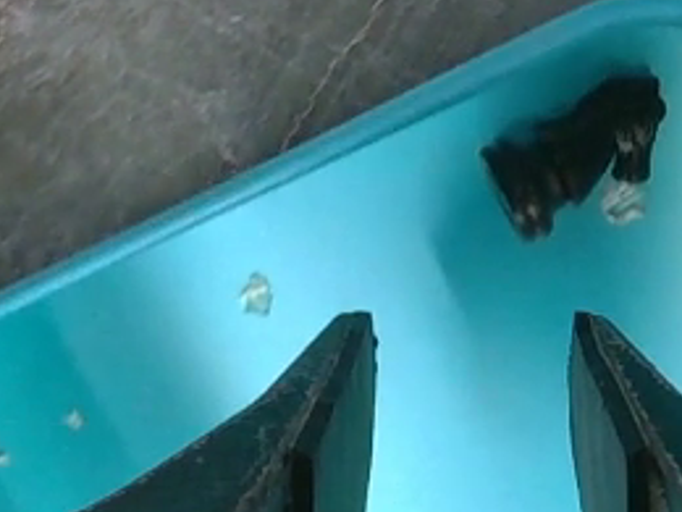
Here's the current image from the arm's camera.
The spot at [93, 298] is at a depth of 195 mm.
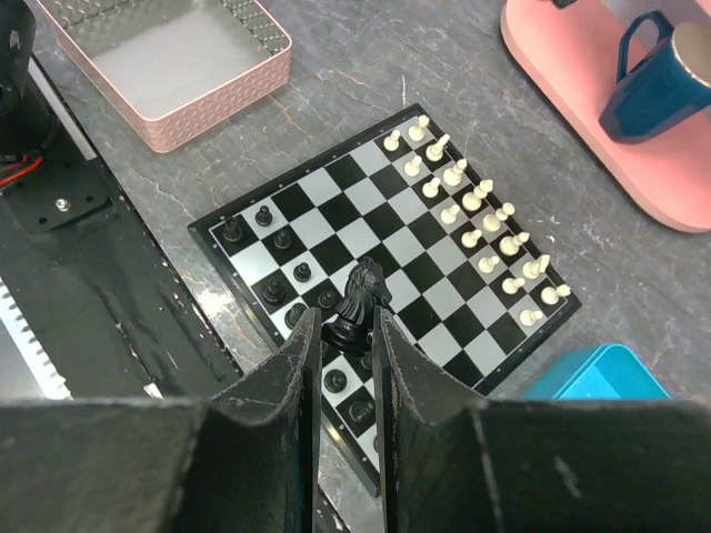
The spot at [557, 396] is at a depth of 366 mm.
